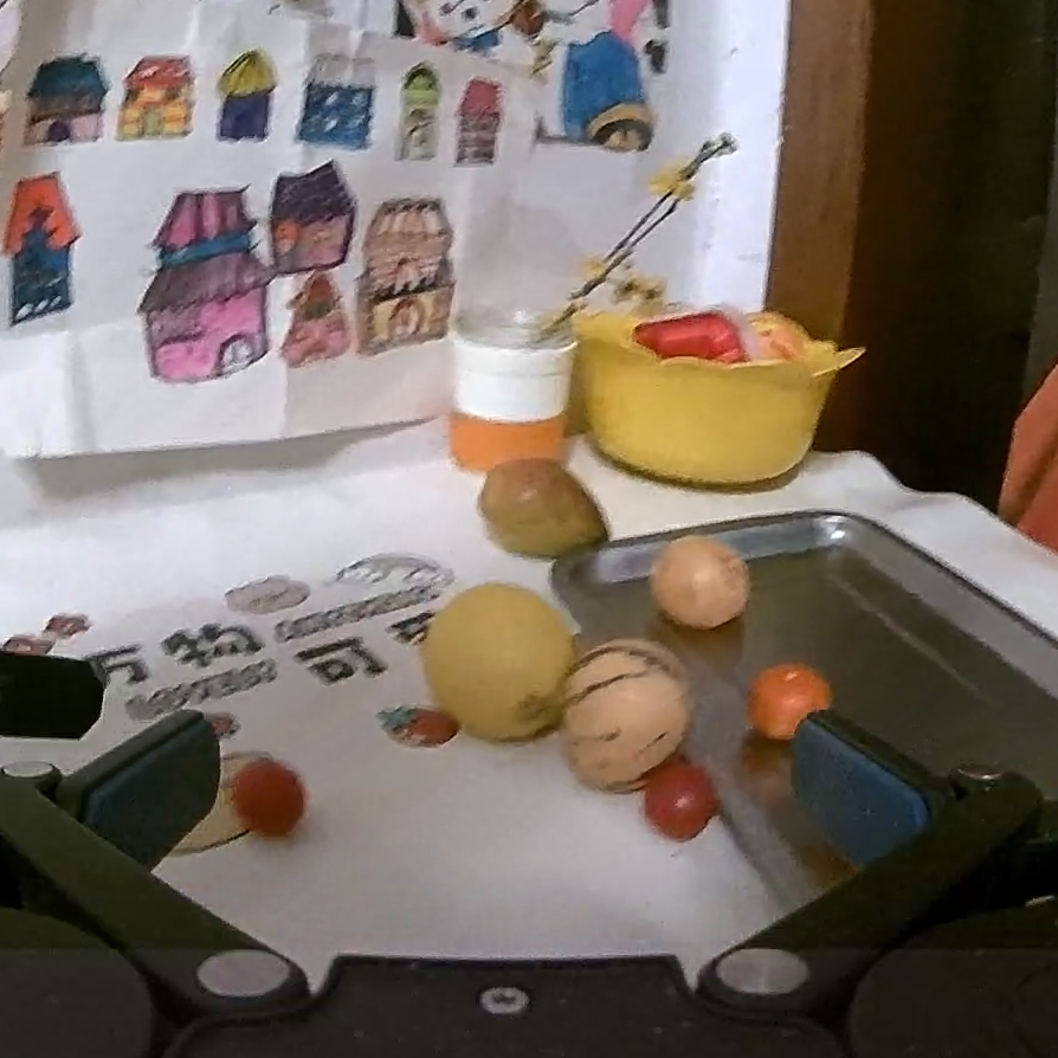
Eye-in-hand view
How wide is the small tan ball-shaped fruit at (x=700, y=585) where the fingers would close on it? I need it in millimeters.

The physical width of the small tan ball-shaped fruit at (x=700, y=585) comes out to 48 mm.

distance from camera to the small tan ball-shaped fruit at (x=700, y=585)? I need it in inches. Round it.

Looking through the camera, the small tan ball-shaped fruit at (x=700, y=585) is about 16 in away.

